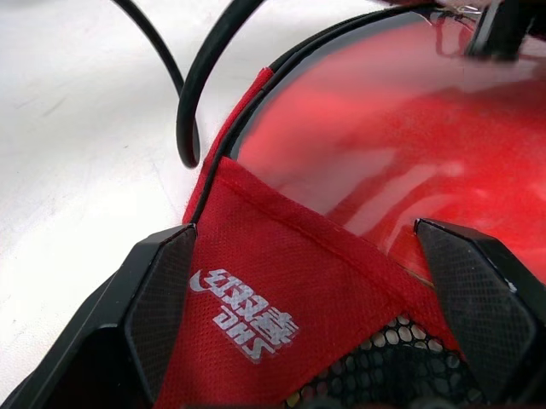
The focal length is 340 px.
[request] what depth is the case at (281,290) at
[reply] 0.100 meters.
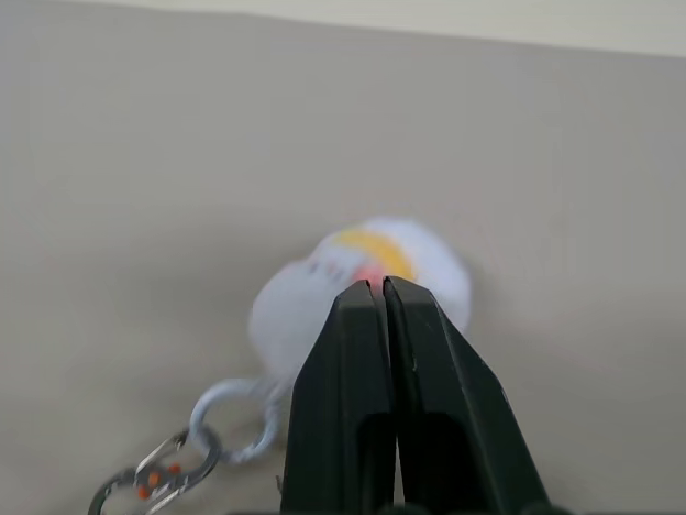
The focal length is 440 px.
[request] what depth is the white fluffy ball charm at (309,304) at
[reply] 0.111 meters.
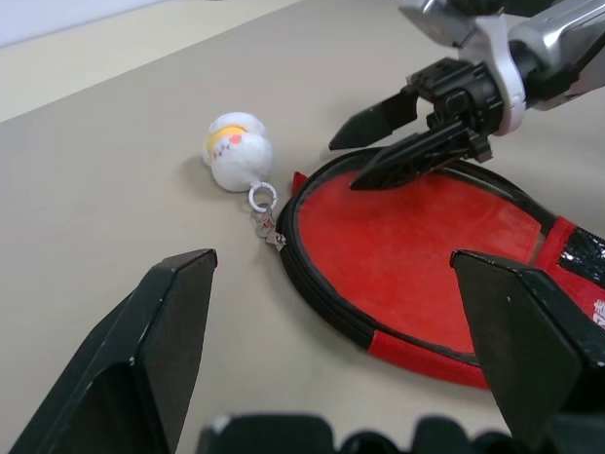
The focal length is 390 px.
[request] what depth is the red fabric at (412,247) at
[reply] 0.251 meters.
